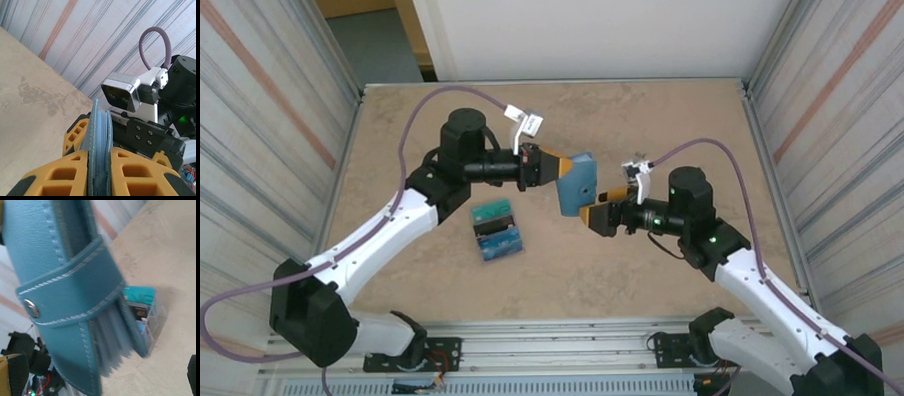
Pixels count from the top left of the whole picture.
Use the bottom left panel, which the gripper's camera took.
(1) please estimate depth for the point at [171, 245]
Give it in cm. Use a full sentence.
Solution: Seen from the camera, the point at [171, 245] lies at a depth of 47.8cm.
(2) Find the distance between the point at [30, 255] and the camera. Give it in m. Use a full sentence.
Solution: The range from the camera to the point at [30, 255] is 0.072m.
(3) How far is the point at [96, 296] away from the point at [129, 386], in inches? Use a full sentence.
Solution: In the real scene, the point at [96, 296] and the point at [129, 386] are separated by 12.7in, point to point.
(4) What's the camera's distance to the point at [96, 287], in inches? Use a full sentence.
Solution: Seen from the camera, the point at [96, 287] lies at a depth of 2.4in.
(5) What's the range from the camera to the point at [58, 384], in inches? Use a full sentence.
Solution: The point at [58, 384] lies at roughly 17.7in from the camera.
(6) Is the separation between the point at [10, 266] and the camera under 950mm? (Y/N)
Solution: Y
